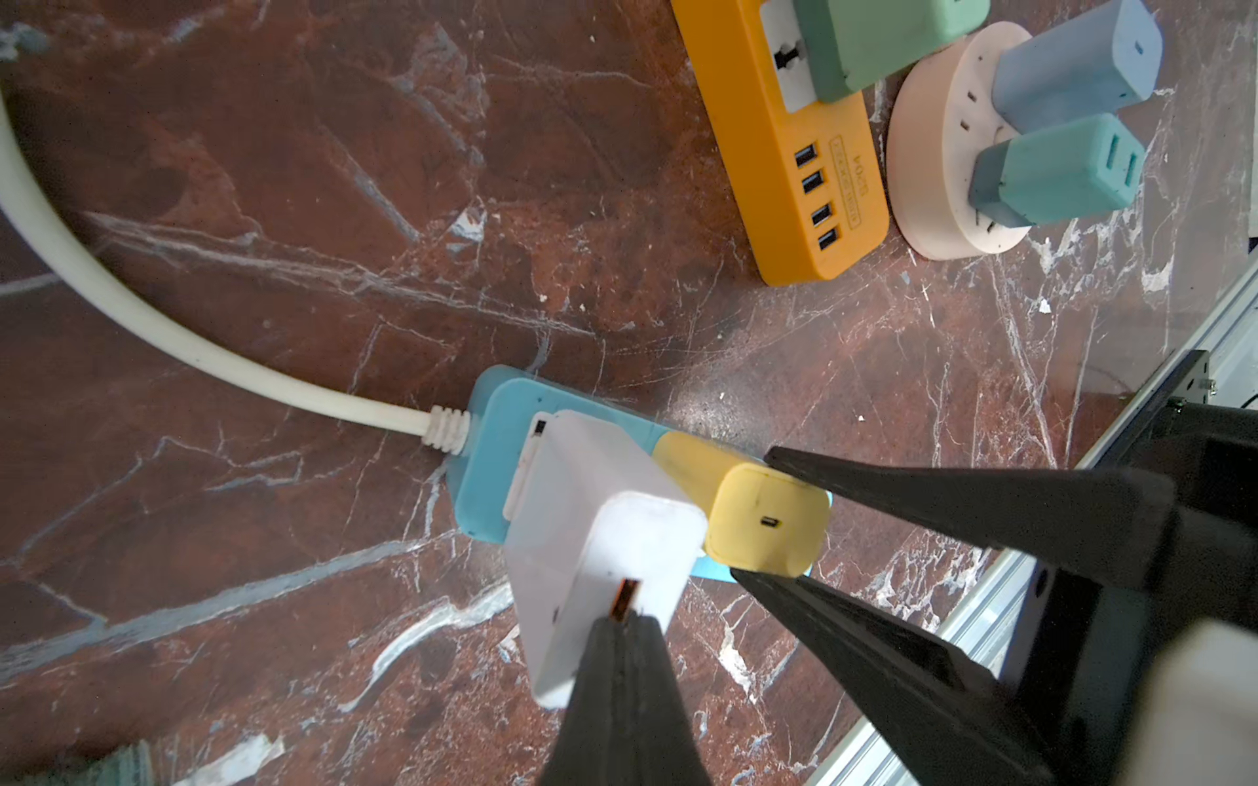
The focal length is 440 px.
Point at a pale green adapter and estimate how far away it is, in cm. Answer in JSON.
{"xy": [879, 40], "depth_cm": 13.9}
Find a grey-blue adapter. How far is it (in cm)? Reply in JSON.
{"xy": [1076, 60], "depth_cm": 18.5}
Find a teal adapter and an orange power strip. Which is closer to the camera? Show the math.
Teal adapter: pixel (1049, 175), depth ≈ 18.5 cm
Orange power strip: pixel (791, 155), depth ≈ 16.4 cm
Compare the depths: 16.4 < 18.5
Closer: orange power strip
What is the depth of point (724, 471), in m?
0.119
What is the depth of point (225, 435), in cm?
12.9
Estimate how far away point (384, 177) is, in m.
0.137
